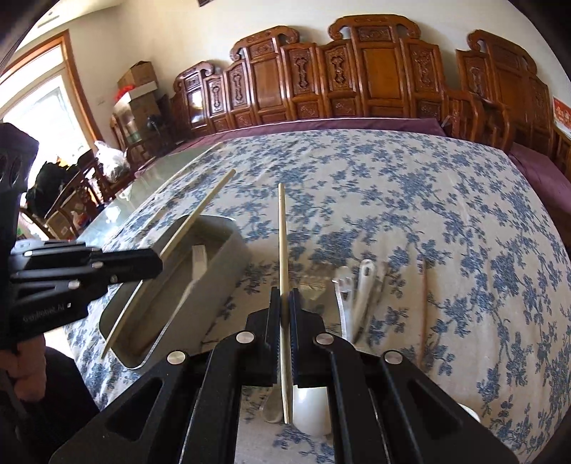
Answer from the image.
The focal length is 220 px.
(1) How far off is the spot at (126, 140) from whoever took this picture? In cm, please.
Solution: Looking through the camera, the spot at (126, 140) is about 142.1 cm away.
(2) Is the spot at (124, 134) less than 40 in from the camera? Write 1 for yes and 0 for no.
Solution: 0
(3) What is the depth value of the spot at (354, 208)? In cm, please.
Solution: In camera coordinates, the spot at (354, 208) has a depth of 30.4 cm.
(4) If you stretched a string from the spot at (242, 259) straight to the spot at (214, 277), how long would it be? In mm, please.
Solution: The vector from the spot at (242, 259) to the spot at (214, 277) has a length of 50 mm.
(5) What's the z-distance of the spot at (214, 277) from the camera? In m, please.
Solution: The distance from the camera to the spot at (214, 277) is 0.217 m.
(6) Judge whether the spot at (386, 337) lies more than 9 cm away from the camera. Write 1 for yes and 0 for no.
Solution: 1
